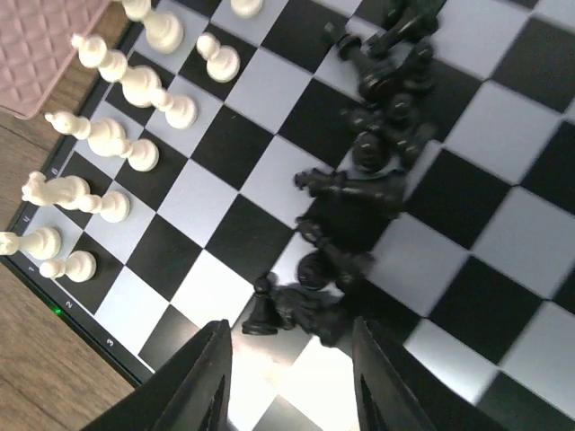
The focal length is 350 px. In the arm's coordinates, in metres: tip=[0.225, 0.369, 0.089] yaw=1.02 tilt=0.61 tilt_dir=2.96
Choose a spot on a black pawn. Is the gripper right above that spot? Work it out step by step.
Black pawn: pixel (264, 321)
Where the gripper would land: (318, 317)
Gap right in the image ≈ -0.027 m
Gap up in the image ≈ -0.005 m
Image right, in the arm's axes = (cos(yaw), sin(yaw)) = (cos(1.02), sin(1.02)) = (0.523, 0.852)
Image up, in the arm's axes = (-sin(yaw), cos(yaw)) = (-0.852, 0.523)
Move = gap right * image right + gap up * image up = -0.027 * (0.523, 0.852) + (-0.005) * (-0.852, 0.523) = (-0.010, -0.026) m
Goal = tip + move = (0.225, 0.369) + (-0.010, -0.026) = (0.215, 0.343) m
Distance to move = sqrt((-0.010)^2 + (-0.026)^2) = 0.028 m
Lined up (within 0.02 m)? 0.028 >= 0.02, so no
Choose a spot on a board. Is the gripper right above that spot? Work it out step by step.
Board: pixel (470, 283)
Where the gripper would land: (318, 317)
Gap right in the image ≈ 0.058 m
Gap up in the image ≈ 0.013 m
Image right, in the arm's axes = (cos(yaw), sin(yaw)) = (cos(1.02), sin(1.02)) = (0.523, 0.852)
Image up, in the arm's axes = (-sin(yaw), cos(yaw)) = (-0.852, 0.523)
Move = gap right * image right + gap up * image up = 0.058 * (0.523, 0.852) + 0.013 * (-0.852, 0.523) = (0.019, 0.056) m
Goal = tip + move = (0.225, 0.369) + (0.019, 0.056) = (0.244, 0.425) m
Distance to move = sqrt(0.019^2 + 0.056^2) = 0.059 m
Lined up (within 0.02 m)? 0.059 >= 0.02, so no
